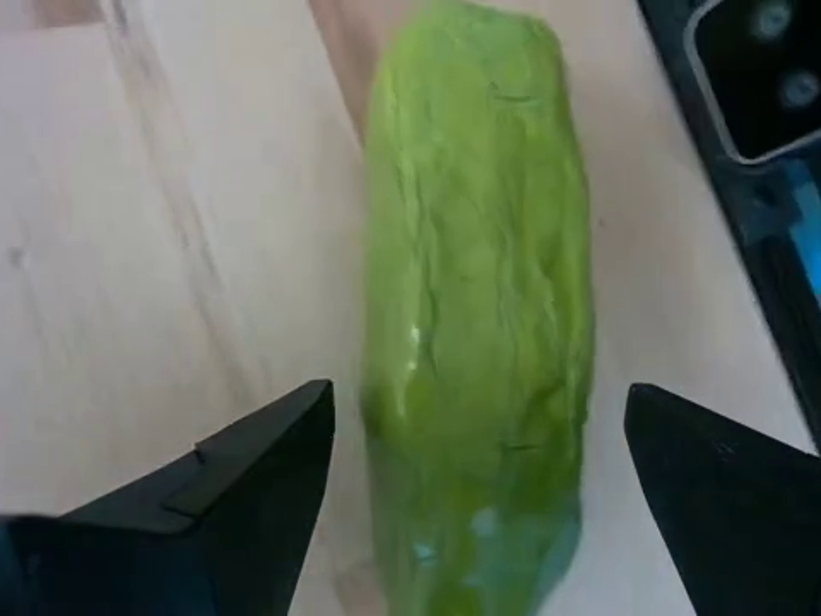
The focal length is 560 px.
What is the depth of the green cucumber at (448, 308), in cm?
9.7
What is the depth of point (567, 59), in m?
0.15
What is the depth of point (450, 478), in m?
0.09
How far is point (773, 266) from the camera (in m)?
0.15
